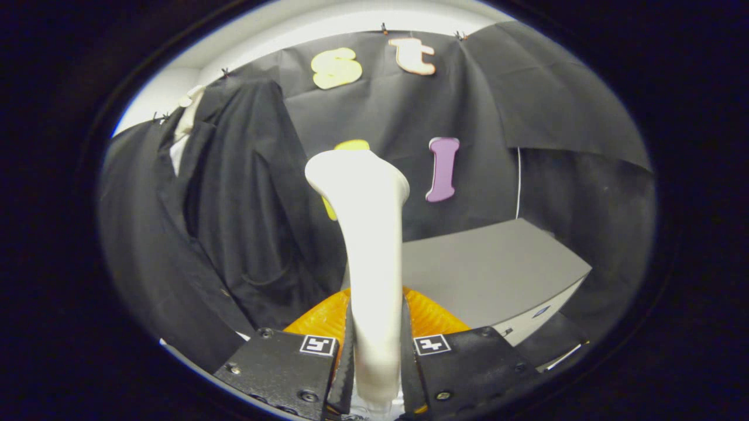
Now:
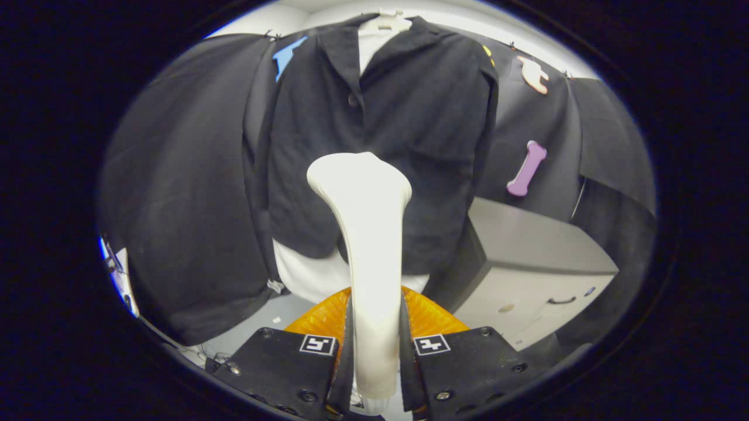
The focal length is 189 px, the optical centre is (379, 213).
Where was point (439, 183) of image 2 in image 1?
[272, 297]
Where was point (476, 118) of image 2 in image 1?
[264, 225]
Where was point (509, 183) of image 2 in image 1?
[427, 193]
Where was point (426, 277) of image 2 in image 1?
hidden
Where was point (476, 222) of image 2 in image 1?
hidden
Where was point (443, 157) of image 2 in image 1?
[259, 279]
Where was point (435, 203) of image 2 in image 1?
[282, 310]
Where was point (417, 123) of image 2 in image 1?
[227, 256]
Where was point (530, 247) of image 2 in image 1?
hidden
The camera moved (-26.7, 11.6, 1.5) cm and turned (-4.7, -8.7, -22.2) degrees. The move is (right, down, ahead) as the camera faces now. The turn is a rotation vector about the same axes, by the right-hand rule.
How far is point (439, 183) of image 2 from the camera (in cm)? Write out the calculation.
In image 1: (272, 297)
Lens distortion: too large to triangulate
Estimated depth ≈ 26.4 cm
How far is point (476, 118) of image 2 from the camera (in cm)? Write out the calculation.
In image 1: (264, 225)
Lens distortion: too large to triangulate
Estimated depth ≈ 23.1 cm
